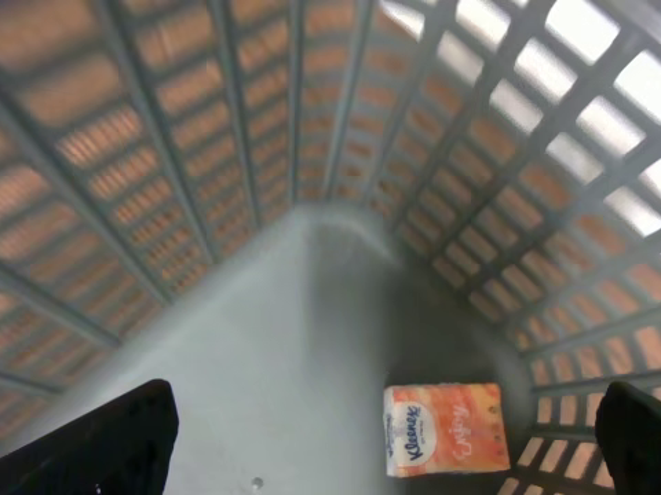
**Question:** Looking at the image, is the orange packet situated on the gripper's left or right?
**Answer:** I'm going with right.

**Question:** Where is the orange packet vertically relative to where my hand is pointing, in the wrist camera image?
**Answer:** Jog 14.2 cm down.

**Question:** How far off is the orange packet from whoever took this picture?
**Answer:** The orange packet sits about 27.3 cm away.

